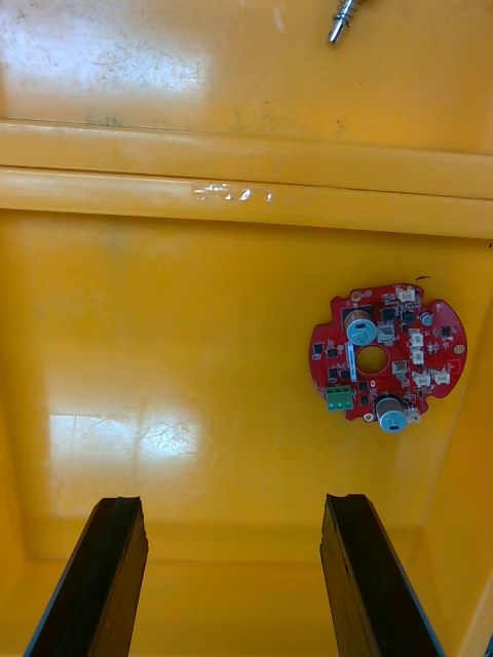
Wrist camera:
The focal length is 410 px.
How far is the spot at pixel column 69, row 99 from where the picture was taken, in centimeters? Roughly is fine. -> 20 cm
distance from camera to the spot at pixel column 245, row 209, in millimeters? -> 156 mm
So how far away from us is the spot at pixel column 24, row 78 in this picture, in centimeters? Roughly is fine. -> 19 cm
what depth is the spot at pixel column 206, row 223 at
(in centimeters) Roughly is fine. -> 22 cm
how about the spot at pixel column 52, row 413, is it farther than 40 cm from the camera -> No
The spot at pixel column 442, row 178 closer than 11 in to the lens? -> Yes
